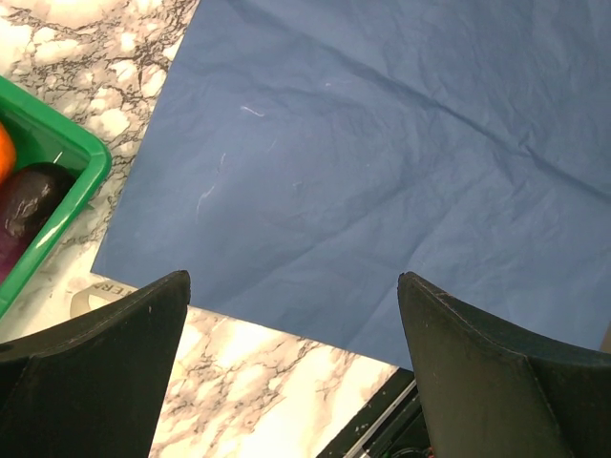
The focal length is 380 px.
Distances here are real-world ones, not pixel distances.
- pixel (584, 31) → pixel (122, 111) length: 49.8 cm.
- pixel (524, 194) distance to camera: 41.4 cm.
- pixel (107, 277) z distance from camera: 31.8 cm.
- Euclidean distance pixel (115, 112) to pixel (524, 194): 42.0 cm.
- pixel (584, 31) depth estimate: 42.0 cm.
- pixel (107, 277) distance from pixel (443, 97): 36.4 cm.
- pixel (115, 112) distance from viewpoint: 31.1 cm.
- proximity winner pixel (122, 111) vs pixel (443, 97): Pixel (122, 111).
